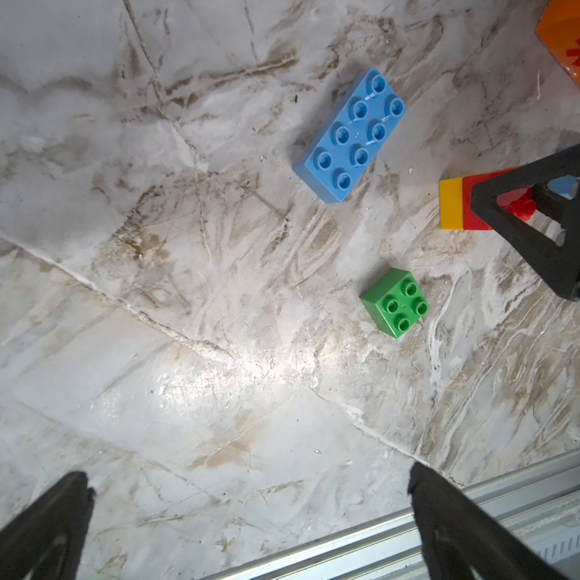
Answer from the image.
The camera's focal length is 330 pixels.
Question: What's the forward offset of the green brick at (395, 303) from the fingertips along the tool axis?
Answer: 12.8cm

Question: What's the forward offset of the blue brick at (356, 131) from the fingertips along the tool axis?
Answer: 14.4cm

Question: to point at the blue brick at (356, 131) how must the gripper move in left right and up down
Answer: Right 6.1cm, up 8.5cm

Question: need to line the fingers up with the green brick at (395, 303), which way, left or right?
Answer: Right

